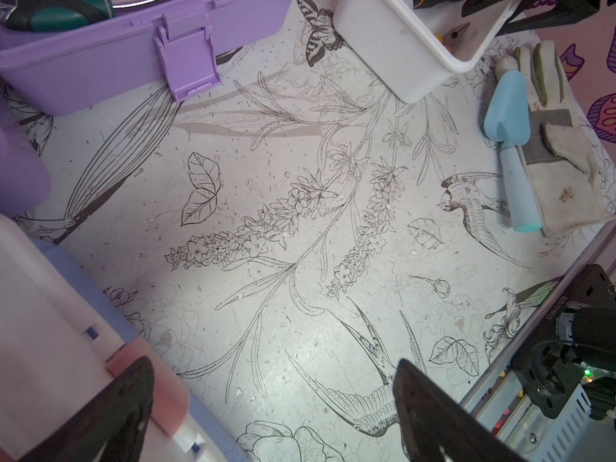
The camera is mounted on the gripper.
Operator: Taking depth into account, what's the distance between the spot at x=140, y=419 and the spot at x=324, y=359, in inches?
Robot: Around 7.6 in.
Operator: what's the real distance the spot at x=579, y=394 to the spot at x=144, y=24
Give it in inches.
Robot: Around 22.7 in.
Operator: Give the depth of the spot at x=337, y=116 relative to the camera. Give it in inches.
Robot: Around 11.7 in.
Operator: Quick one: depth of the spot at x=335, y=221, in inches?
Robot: Around 10.9 in.
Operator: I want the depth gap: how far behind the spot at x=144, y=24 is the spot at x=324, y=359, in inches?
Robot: Around 3.4 in.
